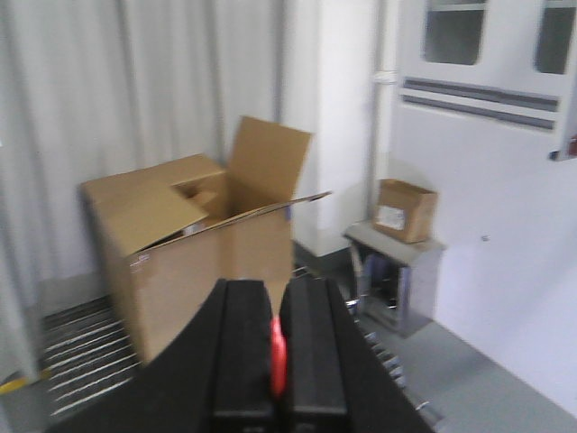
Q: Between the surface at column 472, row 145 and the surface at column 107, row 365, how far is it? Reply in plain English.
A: Approximately 4.4 feet.
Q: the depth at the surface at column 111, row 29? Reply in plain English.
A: The surface at column 111, row 29 sits about 4.8 feet away.
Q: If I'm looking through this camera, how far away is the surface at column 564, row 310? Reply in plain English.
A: Maybe 4.3 feet.
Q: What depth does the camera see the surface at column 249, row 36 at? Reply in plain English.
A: Roughly 5.4 feet.
